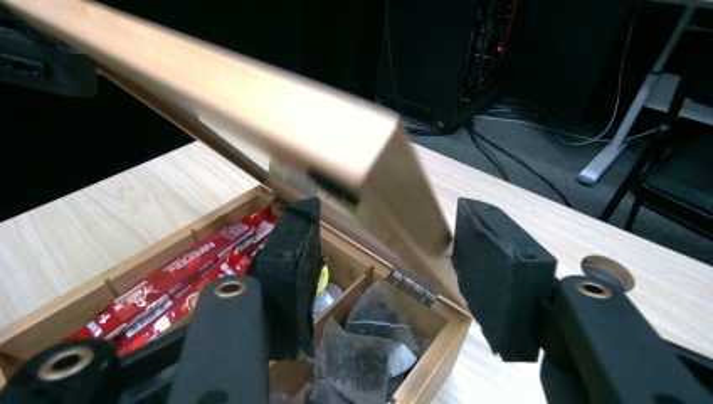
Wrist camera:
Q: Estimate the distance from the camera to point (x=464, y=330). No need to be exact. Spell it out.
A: two hundred forty-three millimetres
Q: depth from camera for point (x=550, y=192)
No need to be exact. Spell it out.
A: one thousand five hundred nineteen millimetres
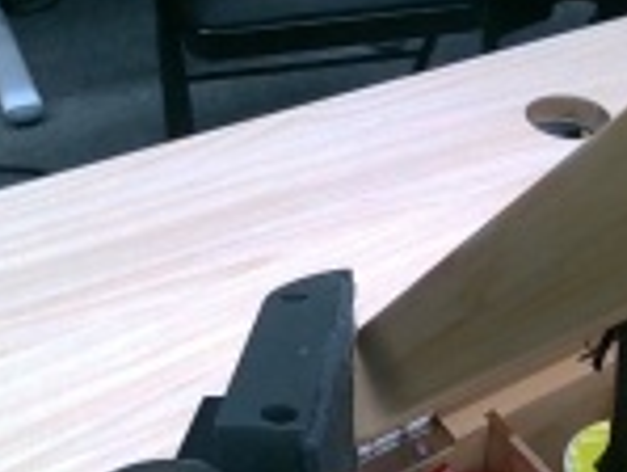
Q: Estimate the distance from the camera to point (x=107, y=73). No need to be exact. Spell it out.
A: one thousand nine hundred eighteen millimetres
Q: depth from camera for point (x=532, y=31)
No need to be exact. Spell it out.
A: one thousand eight hundred forty-nine millimetres
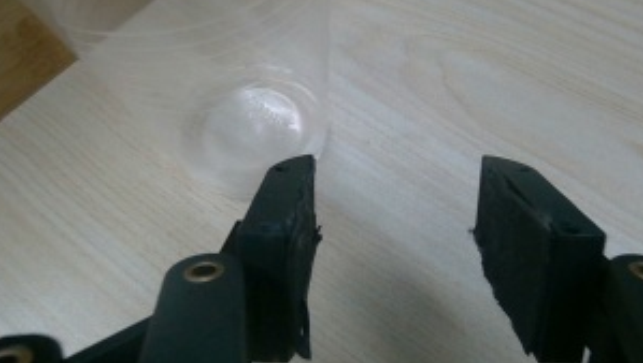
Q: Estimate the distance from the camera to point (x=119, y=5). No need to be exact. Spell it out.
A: one hundred seventy-seven millimetres
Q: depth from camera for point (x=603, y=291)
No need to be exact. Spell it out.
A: sixty-six millimetres
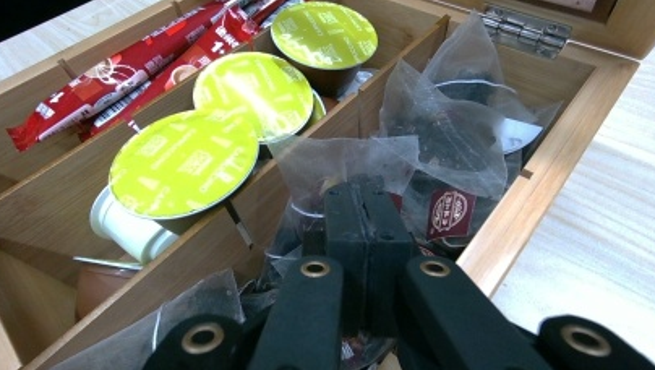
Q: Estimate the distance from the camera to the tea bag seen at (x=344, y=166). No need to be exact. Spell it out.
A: one hundred seventeen millimetres
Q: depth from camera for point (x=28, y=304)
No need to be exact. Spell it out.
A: one hundred eighteen millimetres
